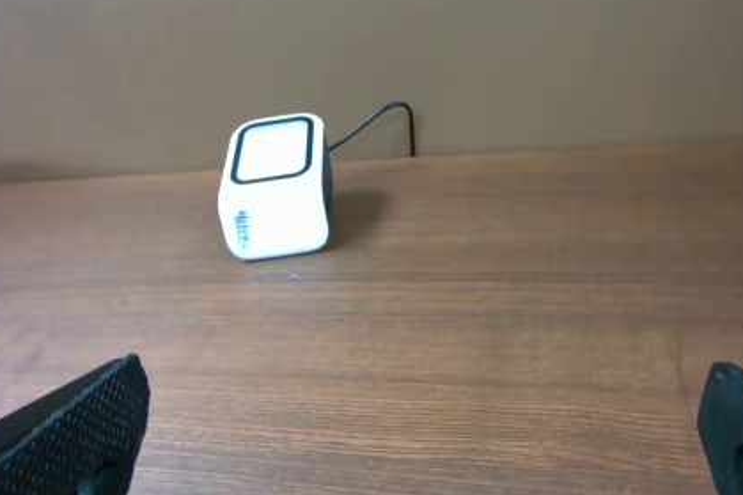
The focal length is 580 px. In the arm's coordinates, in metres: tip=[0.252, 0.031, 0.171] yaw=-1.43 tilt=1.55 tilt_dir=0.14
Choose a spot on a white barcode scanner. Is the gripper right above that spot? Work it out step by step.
White barcode scanner: at (273, 199)
Going straight down, the gripper lands: below the picture
Error right in the picture ≈ -0.144 m
Error up in the picture ≈ 0.349 m
Picture right, in the arm's axes = (cos(yaw), sin(yaw)) = (cos(-1.43), sin(-1.43)) = (0.140, -0.990)
Picture up, in the arm's axes = (-sin(yaw), cos(yaw)) = (0.990, 0.140)
Move = error right * picture right + error up * picture up = -0.144 * (0.140, -0.990) + 0.349 * (0.990, 0.140) = (0.325, 0.191) m
Target = tip + move = (0.252, 0.031) + (0.325, 0.191) = (0.577, 0.222) m
Length of the move = sqrt(0.325^2 + 0.191^2) = 0.377 m
Lined up (within 0.02 m)? 0.377 >= 0.02, so no
